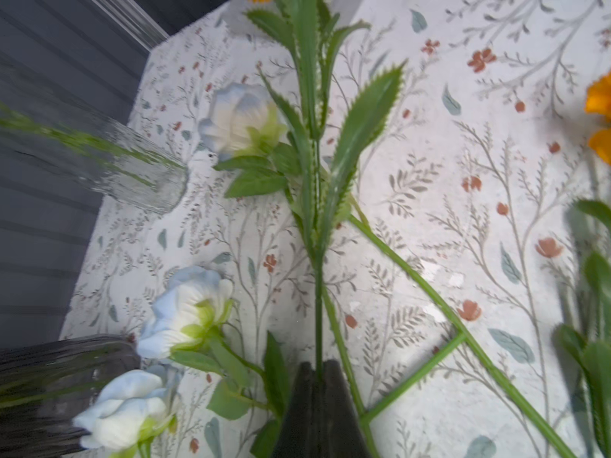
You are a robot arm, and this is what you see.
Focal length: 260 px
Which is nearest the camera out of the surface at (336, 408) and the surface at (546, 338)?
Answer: the surface at (336, 408)
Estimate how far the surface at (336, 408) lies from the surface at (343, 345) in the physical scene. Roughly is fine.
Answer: approx. 5 inches
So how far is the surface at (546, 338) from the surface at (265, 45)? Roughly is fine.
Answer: approx. 16 inches
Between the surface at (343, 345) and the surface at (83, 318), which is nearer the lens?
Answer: the surface at (343, 345)
